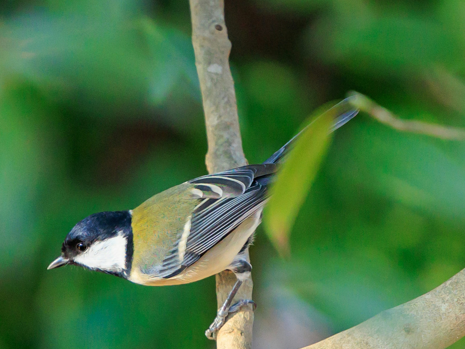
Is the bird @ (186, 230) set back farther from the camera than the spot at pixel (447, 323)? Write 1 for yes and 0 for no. 1
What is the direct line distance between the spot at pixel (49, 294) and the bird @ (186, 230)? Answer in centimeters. 8.9
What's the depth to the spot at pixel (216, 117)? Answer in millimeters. 396
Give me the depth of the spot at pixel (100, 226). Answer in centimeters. 42.1
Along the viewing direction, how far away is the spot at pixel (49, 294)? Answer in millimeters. 483
